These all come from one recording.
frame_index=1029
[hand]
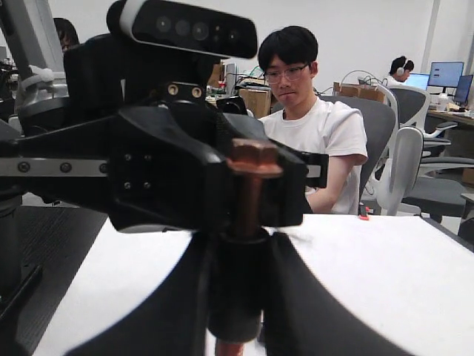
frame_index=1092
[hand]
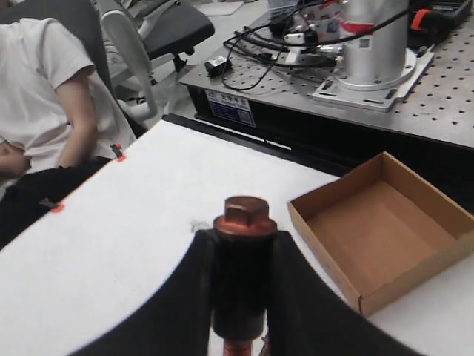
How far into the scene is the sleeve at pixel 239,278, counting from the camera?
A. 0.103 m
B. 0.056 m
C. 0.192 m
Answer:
A.
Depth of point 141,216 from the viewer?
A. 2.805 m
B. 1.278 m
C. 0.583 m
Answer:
C.
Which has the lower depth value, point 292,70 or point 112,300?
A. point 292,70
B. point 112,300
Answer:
B.
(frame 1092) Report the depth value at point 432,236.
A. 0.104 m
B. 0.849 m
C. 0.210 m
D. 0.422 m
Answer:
D.
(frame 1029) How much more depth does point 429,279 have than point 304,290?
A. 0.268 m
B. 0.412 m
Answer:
B.
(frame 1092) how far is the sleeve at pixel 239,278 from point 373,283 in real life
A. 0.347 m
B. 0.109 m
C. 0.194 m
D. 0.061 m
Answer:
A.
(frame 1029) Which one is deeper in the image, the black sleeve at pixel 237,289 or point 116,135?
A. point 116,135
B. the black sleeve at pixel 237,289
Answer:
A.
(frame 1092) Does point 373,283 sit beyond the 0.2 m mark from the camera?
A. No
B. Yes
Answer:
B.
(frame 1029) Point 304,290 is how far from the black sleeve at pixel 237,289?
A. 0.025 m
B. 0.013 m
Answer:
A.
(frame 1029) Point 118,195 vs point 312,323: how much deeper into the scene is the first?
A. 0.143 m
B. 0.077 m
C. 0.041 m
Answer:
B.
